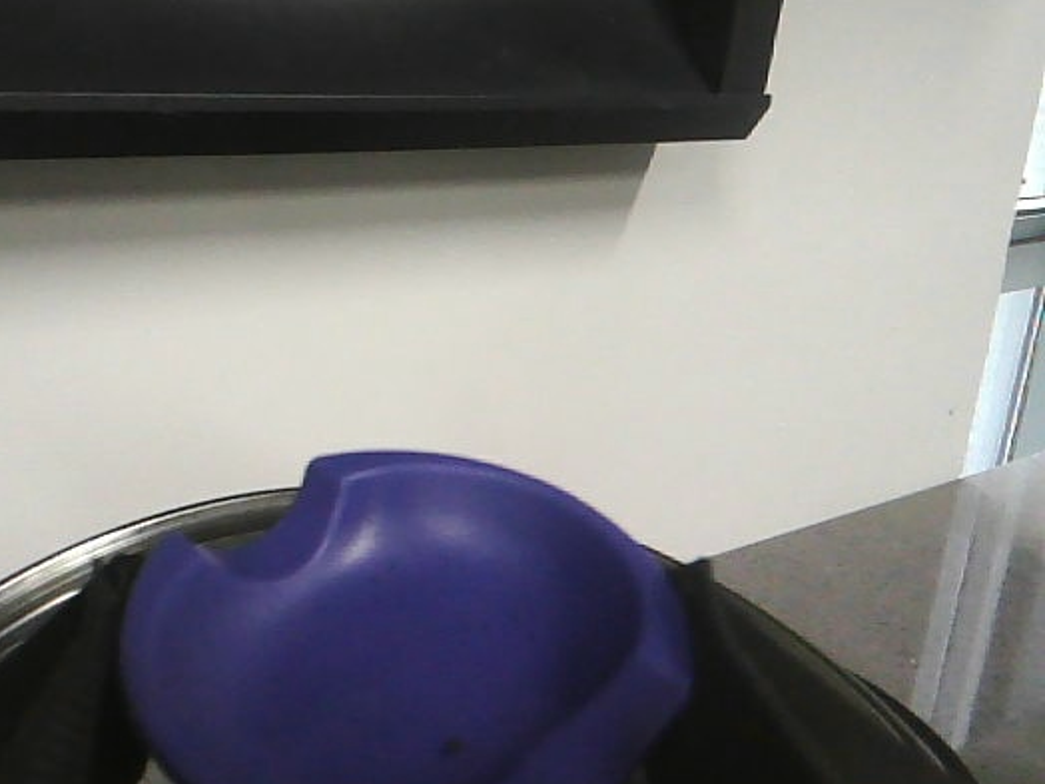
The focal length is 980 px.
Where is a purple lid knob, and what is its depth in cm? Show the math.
Location: (427, 675)
Opposite edges: (122, 646), (688, 671)
Apparent span = √((688 - 122)² + (671 - 646)²) = 567 px
Physical span ≈ 5.4 cm
Depth = focal length × physical span / apparent span = 980 × 5.4 / 567 = 9.3 cm
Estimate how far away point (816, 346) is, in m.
0.68
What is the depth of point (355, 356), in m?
0.50
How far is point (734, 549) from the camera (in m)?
0.69
